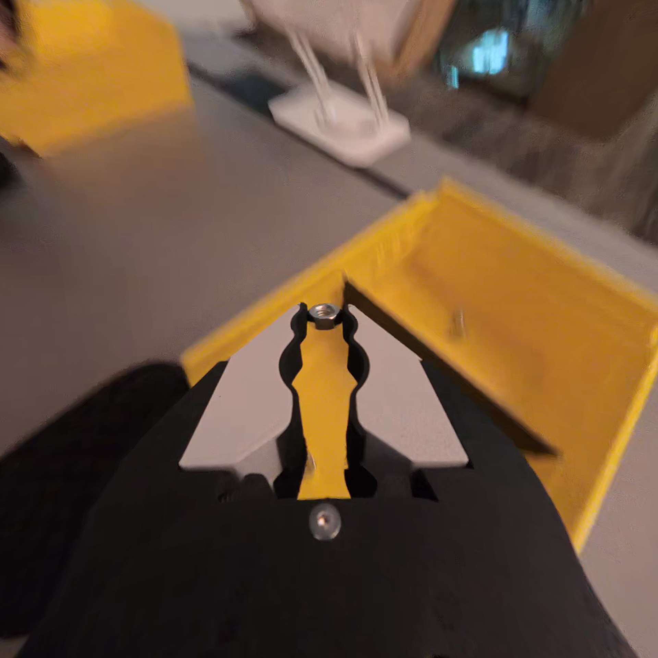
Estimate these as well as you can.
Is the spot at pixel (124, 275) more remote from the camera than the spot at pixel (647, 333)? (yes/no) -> Yes.
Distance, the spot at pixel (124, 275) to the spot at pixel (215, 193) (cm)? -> 16.9
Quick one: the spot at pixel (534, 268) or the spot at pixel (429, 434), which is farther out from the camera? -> spot at pixel (534, 268)
